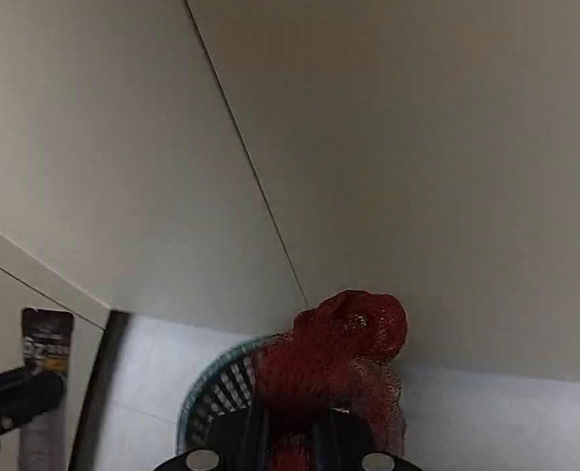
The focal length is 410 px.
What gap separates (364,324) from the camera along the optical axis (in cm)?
11.9

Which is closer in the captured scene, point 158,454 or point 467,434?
point 467,434

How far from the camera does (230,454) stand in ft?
0.252

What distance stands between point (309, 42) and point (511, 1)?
0.083 metres

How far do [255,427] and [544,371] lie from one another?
58.9 centimetres

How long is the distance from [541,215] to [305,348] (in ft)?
0.606

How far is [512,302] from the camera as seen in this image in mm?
327

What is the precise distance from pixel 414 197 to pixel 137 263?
346 mm

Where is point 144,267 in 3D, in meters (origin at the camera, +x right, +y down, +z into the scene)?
(-0.175, 0.036, 0.469)

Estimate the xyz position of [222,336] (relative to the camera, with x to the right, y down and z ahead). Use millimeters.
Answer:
(-134, 198, 786)

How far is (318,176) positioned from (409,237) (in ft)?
0.275

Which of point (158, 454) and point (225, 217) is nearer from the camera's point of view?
point (225, 217)

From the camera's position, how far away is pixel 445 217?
244mm

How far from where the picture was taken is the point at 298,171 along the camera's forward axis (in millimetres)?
241

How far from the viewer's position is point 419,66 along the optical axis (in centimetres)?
15.3

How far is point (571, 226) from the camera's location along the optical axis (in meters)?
0.211

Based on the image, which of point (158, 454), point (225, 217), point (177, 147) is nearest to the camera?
point (177, 147)

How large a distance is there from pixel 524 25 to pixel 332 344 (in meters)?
0.132

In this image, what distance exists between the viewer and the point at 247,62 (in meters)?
0.173

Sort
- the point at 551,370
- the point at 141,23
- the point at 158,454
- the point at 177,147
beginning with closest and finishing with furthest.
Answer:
the point at 141,23
the point at 177,147
the point at 551,370
the point at 158,454

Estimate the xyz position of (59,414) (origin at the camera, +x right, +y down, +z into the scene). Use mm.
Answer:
(-112, 83, 161)

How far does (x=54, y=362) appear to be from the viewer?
16.3 centimetres

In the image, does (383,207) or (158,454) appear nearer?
(383,207)
